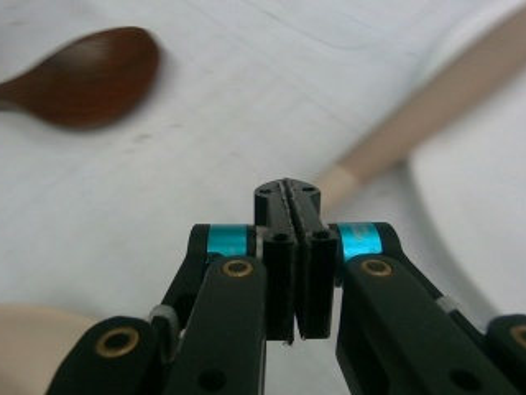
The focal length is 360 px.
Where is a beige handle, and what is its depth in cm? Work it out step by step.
Pixel: (513, 43)
Opposite edges: (431, 82), (458, 116)
Apparent size = sqrt((458 - 431)^2 + (116 - 82)^2) = 43 px
True size: about 1.8 cm
Distance = focal length * true size / apparent size = 360 * 1.8 / 43 = 15.1 cm
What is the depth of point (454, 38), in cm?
16.8
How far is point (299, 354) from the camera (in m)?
0.13
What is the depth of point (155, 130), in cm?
19.8
